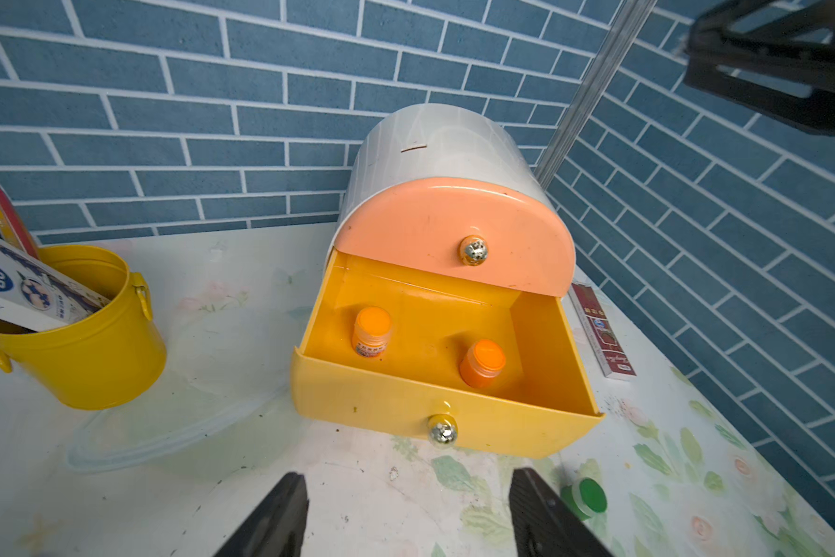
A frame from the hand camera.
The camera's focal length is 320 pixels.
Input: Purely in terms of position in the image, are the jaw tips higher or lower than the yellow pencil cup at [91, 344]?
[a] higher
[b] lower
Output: b
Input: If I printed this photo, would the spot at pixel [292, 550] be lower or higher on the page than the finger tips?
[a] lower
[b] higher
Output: a
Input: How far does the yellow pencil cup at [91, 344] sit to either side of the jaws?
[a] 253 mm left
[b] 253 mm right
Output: a
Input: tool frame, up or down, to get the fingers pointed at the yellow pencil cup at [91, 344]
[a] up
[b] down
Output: b
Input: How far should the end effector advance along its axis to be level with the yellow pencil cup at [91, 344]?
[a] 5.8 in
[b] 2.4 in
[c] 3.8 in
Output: a
